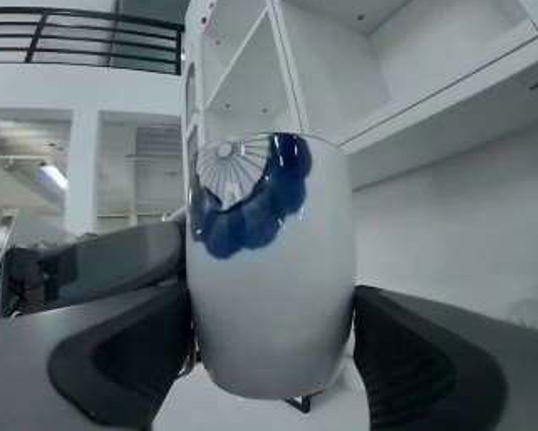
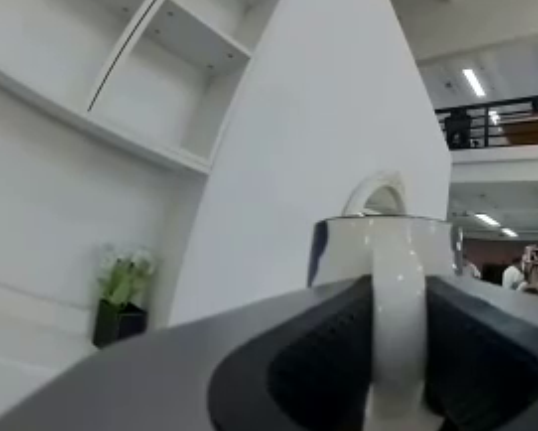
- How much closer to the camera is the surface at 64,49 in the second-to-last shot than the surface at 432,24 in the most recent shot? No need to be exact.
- 99 inches
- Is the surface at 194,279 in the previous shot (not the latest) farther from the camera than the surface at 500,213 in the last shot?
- Nope
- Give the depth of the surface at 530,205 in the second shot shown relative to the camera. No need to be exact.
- Around 157 inches
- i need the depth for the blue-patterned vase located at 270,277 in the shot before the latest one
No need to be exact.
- Around 3 inches
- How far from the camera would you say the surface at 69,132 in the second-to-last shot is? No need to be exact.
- Around 96 inches
